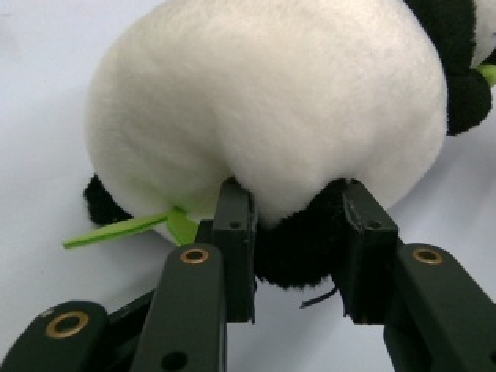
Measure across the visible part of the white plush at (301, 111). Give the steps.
True size ≈ 12.1 cm
Edge pixels: (87, 111), (444, 111)
Size in pixels = 444 - 87 = 357 px
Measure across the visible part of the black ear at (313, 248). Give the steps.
True size ≈ 1.8 cm
Edge pixels: (292, 215), (329, 272)
Size in pixels = √((329 - 292)² + (272 - 215)²) = 68 px
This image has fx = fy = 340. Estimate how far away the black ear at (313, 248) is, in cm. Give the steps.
Distance = focal length · true size / size in pixels = 340 · 1.8 / 68 = 9.0 cm
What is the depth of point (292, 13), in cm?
10.0
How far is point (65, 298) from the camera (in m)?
0.136
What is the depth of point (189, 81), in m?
0.084
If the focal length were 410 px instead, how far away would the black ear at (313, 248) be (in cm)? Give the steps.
Distance = focal length · true size / size in pixels = 410 · 1.8 / 68 = 10.9 cm
